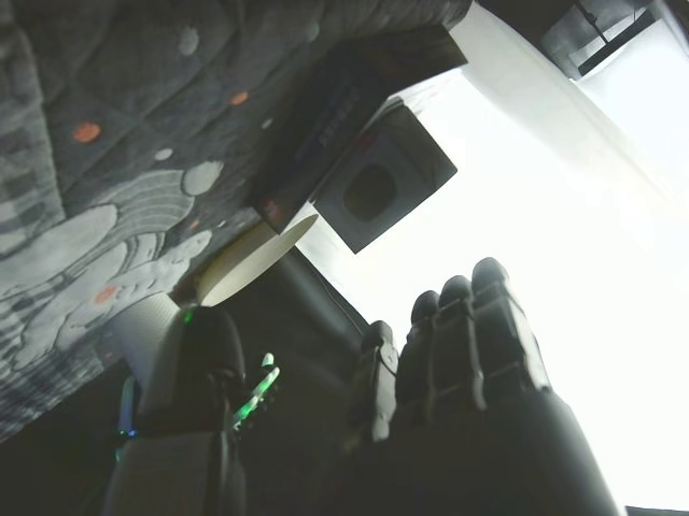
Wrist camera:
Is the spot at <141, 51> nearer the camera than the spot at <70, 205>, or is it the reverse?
the spot at <141, 51>

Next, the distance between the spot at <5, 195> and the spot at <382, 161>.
17.7 centimetres

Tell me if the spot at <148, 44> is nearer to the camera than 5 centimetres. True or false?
false

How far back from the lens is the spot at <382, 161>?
21.9 centimetres

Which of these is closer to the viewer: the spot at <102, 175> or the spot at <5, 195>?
the spot at <5, 195>

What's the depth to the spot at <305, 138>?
21.3 centimetres

